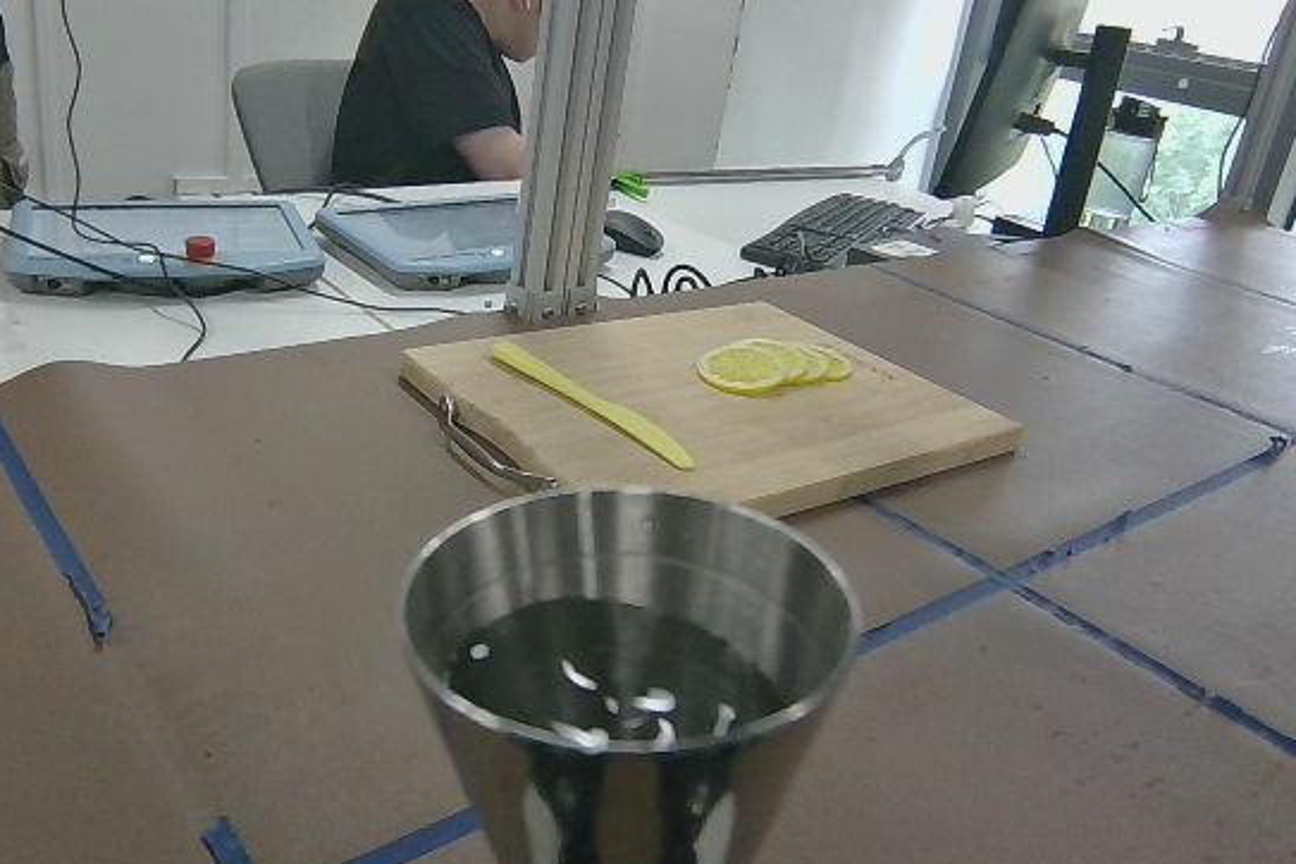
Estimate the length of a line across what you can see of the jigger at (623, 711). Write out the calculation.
Actual size ≈ 6.3 cm
Endpoints: (433, 711), (822, 711)
Size in pixels = 822 - 433 = 389 px
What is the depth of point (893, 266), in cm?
108.5
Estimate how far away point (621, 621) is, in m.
0.217
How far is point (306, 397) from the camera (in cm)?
66.9
